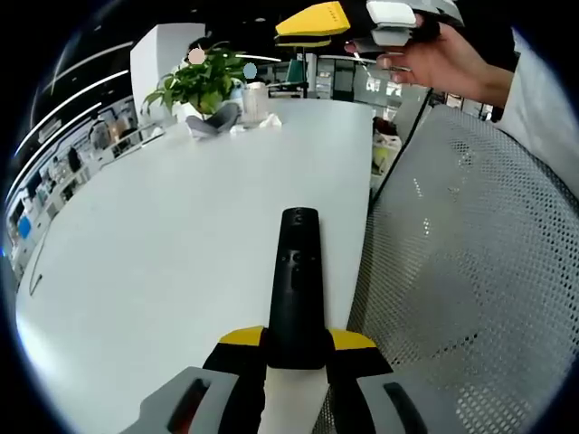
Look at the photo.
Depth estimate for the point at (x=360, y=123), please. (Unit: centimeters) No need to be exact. ~57cm.
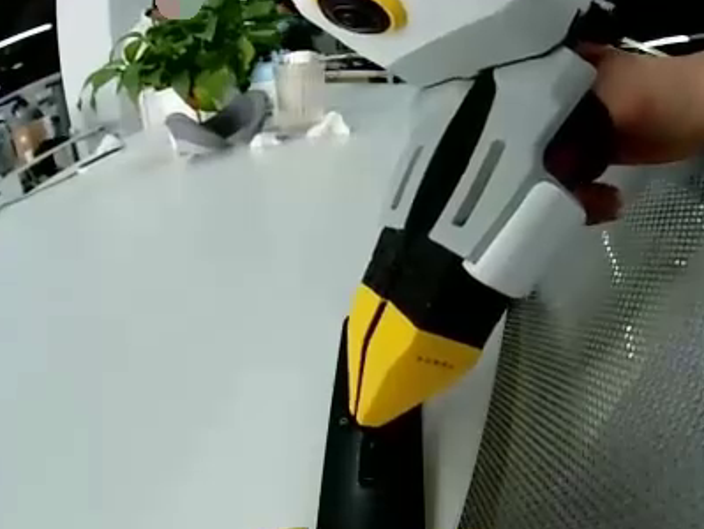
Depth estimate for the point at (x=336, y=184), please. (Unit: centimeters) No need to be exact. ~39cm.
